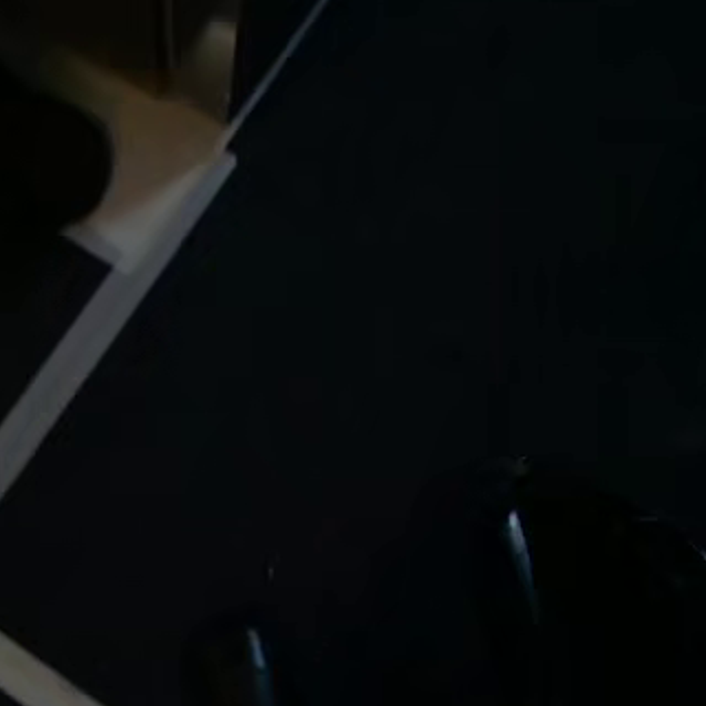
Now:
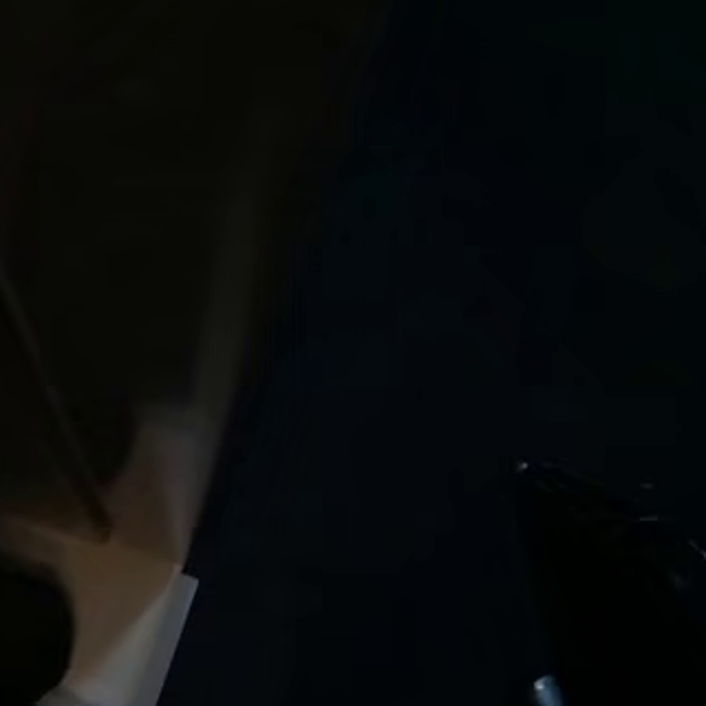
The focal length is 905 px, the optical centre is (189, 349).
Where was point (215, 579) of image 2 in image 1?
[252, 164]
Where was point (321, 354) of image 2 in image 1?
out of view
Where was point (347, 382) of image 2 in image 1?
[439, 0]
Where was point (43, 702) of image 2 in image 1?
[67, 231]
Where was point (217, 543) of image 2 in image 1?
[266, 127]
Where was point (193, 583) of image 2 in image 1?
[232, 161]
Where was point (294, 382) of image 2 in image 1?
out of view
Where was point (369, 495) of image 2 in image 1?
[431, 113]
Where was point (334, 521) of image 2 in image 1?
[388, 130]
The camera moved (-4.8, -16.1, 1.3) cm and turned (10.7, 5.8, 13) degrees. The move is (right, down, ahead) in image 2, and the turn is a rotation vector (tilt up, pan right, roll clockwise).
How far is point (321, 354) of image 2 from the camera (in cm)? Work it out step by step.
In image 1: out of view, so can't triangulate
Depth by eye: about 62.3 cm
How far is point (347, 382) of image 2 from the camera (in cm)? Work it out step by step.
In image 1: (439, 0)
Lens distortion: small
Without the rotation = (439, 0) rotated by (-10.7, -5.8, -13) degrees = (273, 153)
Shift in y = 153 - 382 = -229 px
Pixels from centre = 153 - 349 = -196 px
Depth = (focal length * move down - pixels from centre * move ahead) / shift = (905 * (-16.1) - (-196) * 1.3) / (-229) = (-14570.5 - (-254.8)) / (-229) = -14315.7 / (-229) = 62.5 cm
